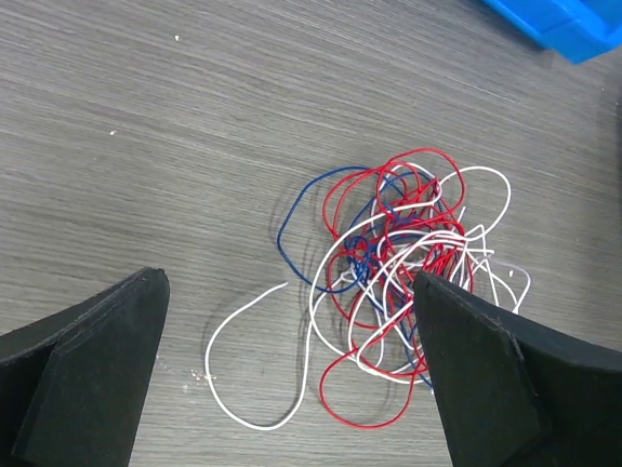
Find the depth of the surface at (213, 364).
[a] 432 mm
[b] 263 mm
[b]
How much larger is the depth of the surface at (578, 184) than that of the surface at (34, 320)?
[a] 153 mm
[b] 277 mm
[a]
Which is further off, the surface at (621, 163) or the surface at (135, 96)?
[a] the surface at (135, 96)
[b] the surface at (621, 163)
[b]
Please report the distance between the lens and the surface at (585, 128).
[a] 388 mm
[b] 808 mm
[a]
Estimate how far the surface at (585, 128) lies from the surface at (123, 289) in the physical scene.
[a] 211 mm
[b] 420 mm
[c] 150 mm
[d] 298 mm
[b]
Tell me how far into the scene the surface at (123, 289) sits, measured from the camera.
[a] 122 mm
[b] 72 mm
[a]
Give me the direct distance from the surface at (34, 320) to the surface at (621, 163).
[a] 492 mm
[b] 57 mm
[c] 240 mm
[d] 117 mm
[a]
